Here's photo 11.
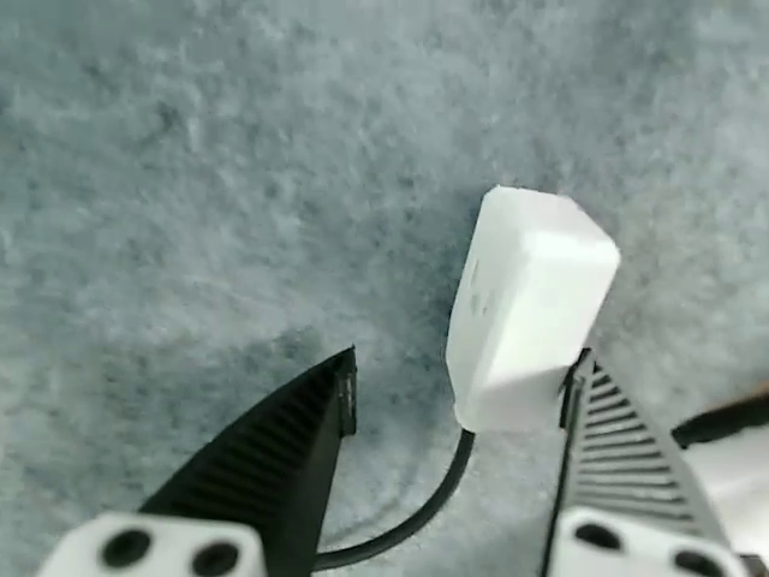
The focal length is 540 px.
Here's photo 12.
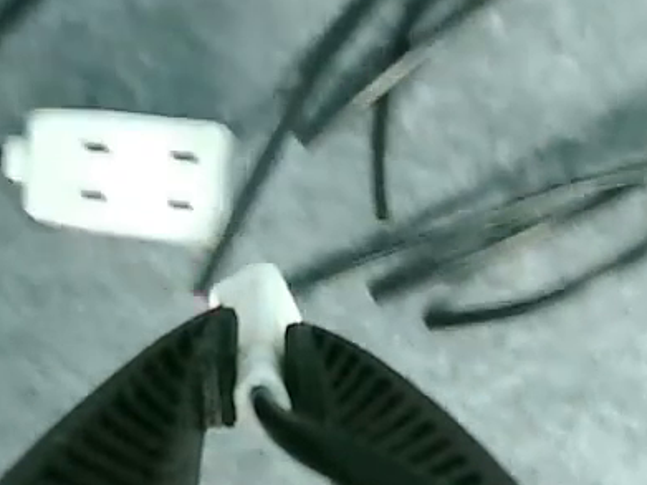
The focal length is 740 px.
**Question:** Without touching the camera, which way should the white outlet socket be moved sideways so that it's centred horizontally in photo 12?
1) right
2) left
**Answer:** 1)

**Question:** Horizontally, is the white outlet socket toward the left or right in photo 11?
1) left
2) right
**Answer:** 2)

